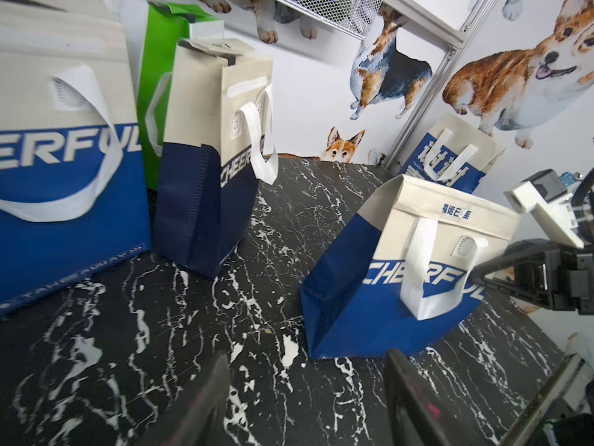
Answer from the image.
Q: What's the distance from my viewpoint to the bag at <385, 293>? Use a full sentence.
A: Seen from the camera, the bag at <385, 293> lies at a depth of 291 mm.
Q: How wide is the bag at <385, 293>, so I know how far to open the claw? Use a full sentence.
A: Measured across, the bag at <385, 293> comes to 250 mm.
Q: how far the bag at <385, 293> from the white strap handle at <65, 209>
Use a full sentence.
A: As the crow flies, the bag at <385, 293> to the white strap handle at <65, 209> is 336 mm.
